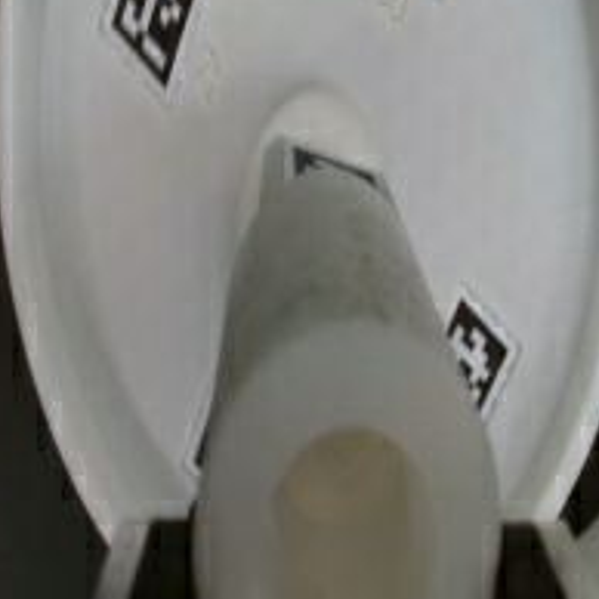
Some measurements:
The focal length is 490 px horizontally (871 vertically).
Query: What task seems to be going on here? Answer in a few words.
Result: Handling a hollow cylindrical part
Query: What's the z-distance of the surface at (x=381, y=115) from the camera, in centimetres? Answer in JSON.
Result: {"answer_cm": 16.2}
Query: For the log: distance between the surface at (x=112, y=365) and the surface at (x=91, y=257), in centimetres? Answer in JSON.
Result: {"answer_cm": 2.4}
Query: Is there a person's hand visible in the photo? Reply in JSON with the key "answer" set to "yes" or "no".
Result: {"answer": "no"}
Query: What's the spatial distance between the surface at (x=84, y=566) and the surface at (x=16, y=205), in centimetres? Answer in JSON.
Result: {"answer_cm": 8.6}
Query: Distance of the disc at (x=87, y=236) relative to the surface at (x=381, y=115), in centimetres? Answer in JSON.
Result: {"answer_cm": 10.6}
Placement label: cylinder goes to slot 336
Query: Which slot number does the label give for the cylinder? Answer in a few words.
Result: Slot 336
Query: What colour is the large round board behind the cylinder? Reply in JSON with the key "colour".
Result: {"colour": "white"}
